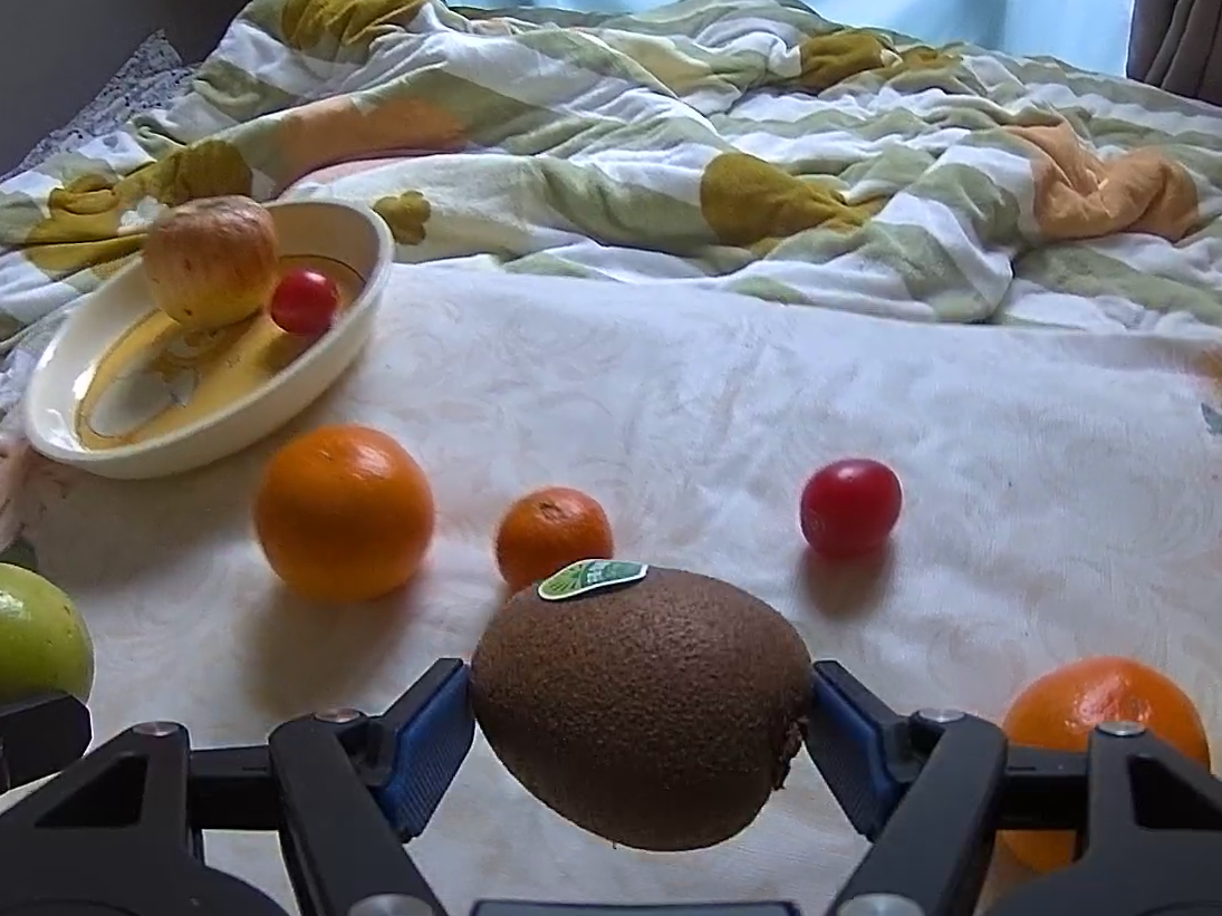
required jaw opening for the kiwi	5.1 centimeters
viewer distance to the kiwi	11.2 centimeters
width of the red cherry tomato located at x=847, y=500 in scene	3.0 centimeters
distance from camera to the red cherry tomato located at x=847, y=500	23.8 centimeters
